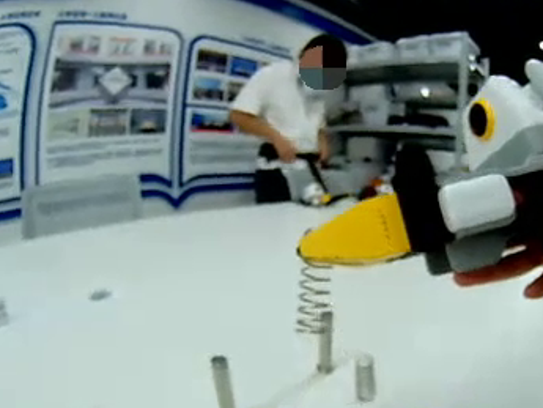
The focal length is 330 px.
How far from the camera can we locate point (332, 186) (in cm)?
164.8

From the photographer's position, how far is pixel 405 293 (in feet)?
1.471

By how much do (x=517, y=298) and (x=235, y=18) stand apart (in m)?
2.673

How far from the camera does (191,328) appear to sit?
14.02 inches

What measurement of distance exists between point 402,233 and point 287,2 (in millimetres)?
3140

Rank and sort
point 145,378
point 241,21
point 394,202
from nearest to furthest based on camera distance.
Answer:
point 394,202 → point 145,378 → point 241,21

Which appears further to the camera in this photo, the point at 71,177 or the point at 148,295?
the point at 71,177

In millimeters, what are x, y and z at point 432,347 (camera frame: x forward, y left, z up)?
(295, -164, -148)

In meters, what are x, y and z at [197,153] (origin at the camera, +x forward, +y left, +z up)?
(2.404, 0.548, 0.374)

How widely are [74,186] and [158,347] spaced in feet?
2.821

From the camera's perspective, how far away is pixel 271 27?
2612mm

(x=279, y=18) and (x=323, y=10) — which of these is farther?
(x=323, y=10)

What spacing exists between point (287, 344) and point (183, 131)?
7.192 feet

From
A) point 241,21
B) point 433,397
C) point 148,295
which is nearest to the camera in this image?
point 433,397

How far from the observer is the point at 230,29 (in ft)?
7.814

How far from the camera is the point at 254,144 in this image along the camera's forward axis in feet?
8.882

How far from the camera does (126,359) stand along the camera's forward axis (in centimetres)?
28.6

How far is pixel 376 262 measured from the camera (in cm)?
13.8

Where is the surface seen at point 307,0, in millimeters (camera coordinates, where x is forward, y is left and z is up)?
(2789, -221, 1963)

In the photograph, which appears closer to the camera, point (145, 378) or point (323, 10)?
point (145, 378)

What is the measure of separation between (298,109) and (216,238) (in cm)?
101.9

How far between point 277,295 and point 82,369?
0.277 m

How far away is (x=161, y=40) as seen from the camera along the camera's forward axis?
2.060 metres
